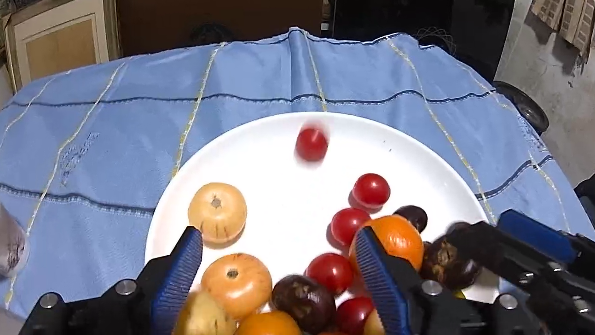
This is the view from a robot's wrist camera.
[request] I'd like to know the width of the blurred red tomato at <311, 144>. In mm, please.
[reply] 28 mm
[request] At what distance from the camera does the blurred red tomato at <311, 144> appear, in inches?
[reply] 9.6 in
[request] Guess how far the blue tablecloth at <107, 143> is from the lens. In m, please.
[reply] 0.278 m
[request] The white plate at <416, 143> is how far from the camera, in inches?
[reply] 9.6 in
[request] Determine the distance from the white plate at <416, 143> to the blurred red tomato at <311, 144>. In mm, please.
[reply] 101 mm
